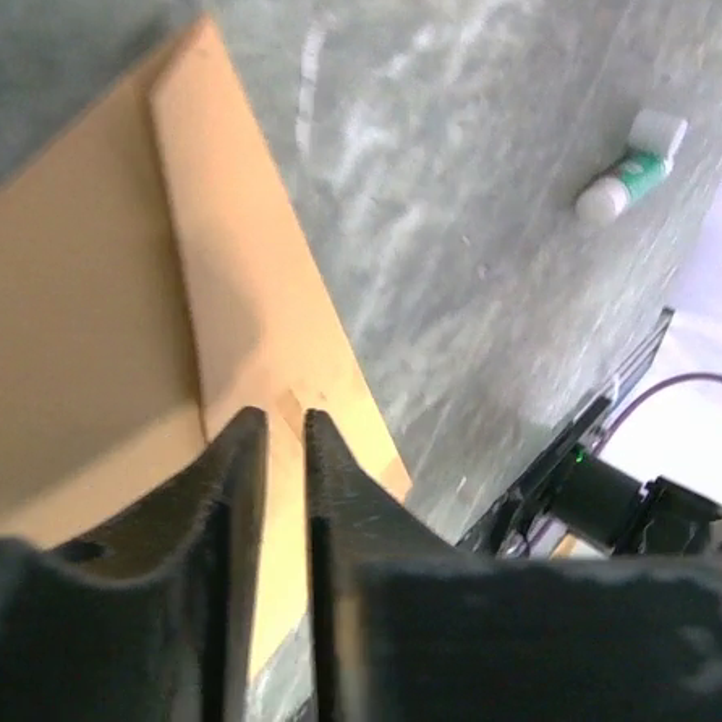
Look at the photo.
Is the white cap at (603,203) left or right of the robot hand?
Right
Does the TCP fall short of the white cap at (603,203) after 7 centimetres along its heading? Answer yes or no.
Yes
